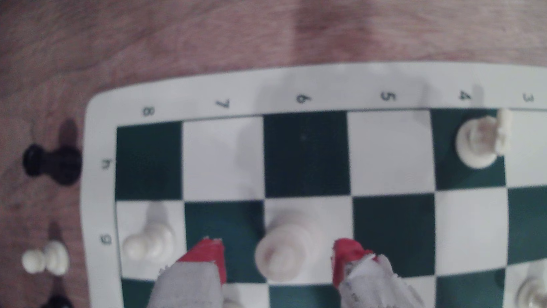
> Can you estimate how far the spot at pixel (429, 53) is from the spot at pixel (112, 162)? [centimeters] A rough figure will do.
17 cm
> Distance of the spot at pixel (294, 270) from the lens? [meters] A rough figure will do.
0.12 m
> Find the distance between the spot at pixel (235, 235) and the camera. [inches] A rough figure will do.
7 in
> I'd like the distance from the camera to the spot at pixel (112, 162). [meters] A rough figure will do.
0.19 m
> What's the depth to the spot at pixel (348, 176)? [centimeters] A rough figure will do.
18 cm
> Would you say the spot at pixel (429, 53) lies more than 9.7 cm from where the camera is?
Yep
